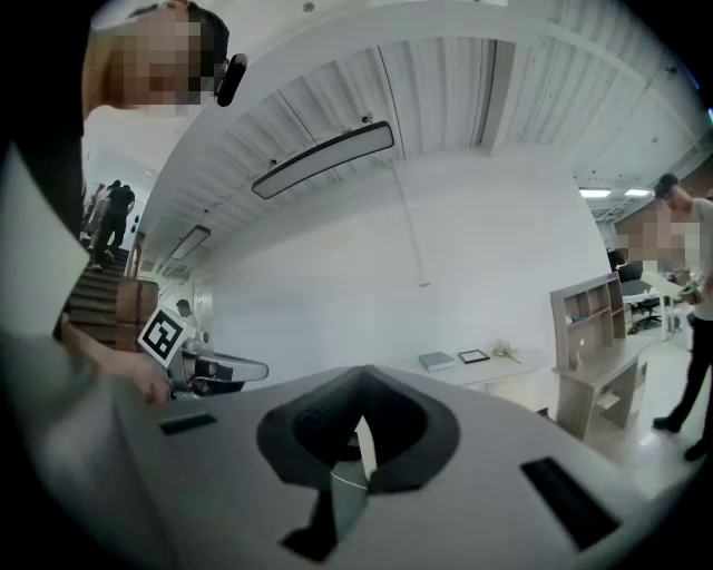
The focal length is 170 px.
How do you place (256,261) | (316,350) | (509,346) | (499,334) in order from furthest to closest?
(256,261)
(316,350)
(499,334)
(509,346)

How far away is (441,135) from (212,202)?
2.657 metres

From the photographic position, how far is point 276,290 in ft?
5.696

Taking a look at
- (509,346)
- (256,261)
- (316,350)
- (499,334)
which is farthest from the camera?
(256,261)

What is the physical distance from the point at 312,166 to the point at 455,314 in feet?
5.095

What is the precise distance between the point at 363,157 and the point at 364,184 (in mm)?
279

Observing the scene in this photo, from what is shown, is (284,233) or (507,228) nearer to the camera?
(507,228)

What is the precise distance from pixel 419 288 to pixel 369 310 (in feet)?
1.436

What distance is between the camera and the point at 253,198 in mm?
1705

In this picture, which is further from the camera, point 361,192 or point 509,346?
point 361,192

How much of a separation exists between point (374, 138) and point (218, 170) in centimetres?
154.1

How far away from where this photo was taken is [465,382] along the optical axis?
63.6cm

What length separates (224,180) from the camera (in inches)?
52.44

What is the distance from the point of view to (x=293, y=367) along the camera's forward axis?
1519 mm

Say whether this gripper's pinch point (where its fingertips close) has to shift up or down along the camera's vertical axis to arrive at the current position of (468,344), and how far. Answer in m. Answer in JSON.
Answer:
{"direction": "down", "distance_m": 0.395}

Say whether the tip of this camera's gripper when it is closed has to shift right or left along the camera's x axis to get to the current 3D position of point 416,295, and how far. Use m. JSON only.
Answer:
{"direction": "right", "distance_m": 0.442}

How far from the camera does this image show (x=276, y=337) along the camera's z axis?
5.390 ft

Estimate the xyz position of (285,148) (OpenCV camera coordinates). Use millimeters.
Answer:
(-677, -1232, 1211)

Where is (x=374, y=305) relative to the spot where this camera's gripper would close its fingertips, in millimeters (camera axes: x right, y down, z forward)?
(126, 123, 1258)

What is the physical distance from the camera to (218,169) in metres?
1.183

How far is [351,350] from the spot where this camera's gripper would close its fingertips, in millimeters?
1352

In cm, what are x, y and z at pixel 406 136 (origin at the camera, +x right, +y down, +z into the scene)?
(42.8, -138.8, 125.0)

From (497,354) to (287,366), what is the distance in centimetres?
177.8

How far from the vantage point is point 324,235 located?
5.380ft

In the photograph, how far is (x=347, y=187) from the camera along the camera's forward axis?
1.670 meters

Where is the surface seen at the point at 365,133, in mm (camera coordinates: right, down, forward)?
(37, -995, 887)
